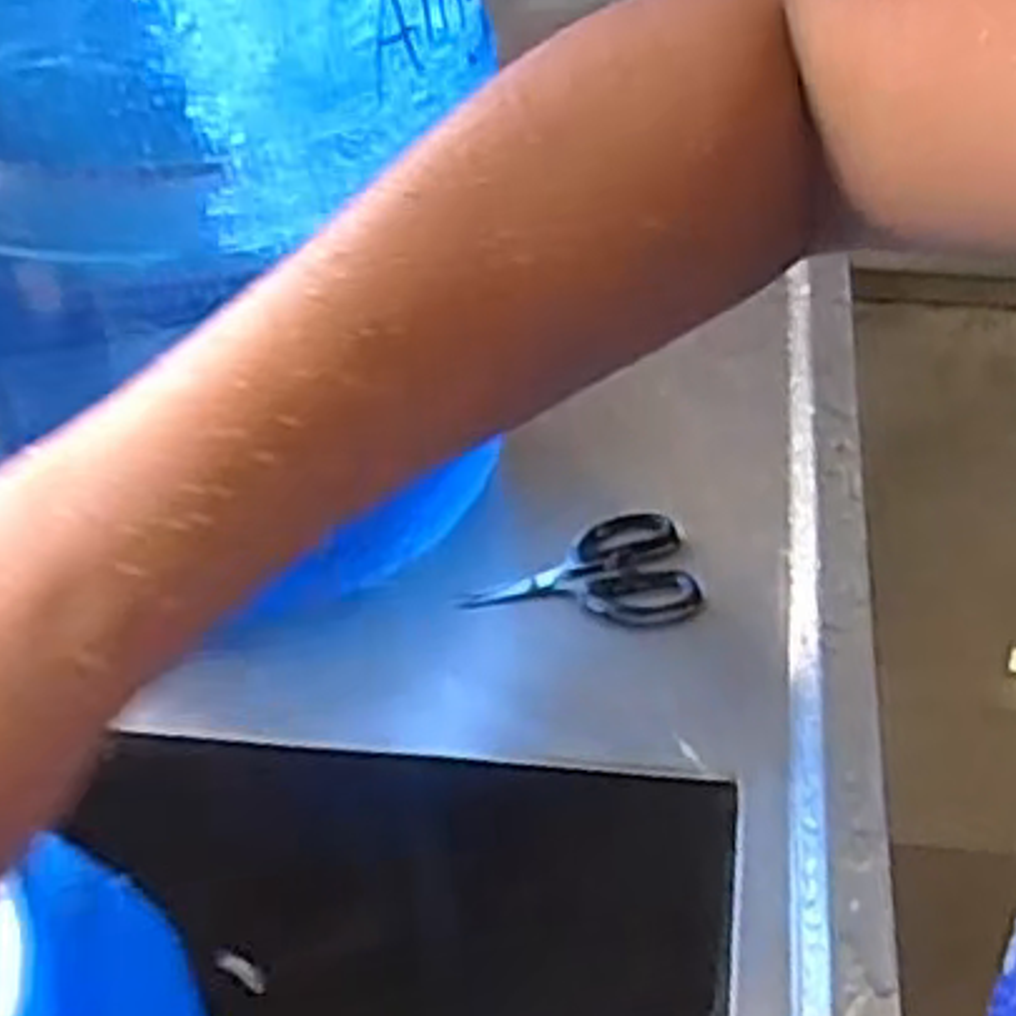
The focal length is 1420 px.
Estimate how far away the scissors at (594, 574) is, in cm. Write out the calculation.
Edges: (466, 603), (704, 601)
True size across the line of sight ≈ 11.3 cm
Size in the image = √((704 - 466)² + (603 - 601)²) = 238 px
Distance from the camera = focal length · true size / size in the image = 1420 · 11.3 / 238 = 67.4 cm
